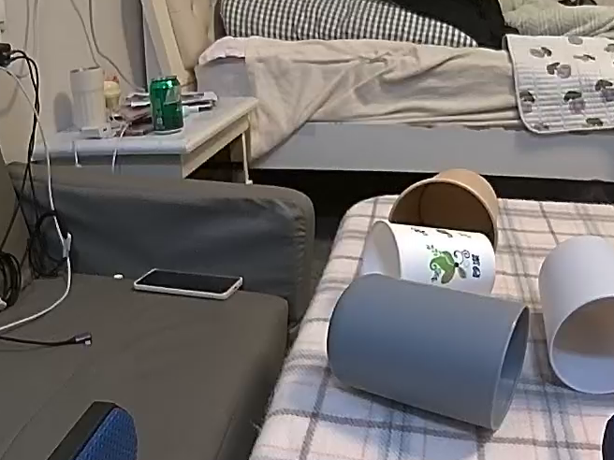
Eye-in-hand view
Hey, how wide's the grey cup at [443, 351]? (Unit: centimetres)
6.6 centimeters
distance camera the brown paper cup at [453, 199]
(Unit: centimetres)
44.9 centimeters
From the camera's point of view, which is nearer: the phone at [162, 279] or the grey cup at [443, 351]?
the grey cup
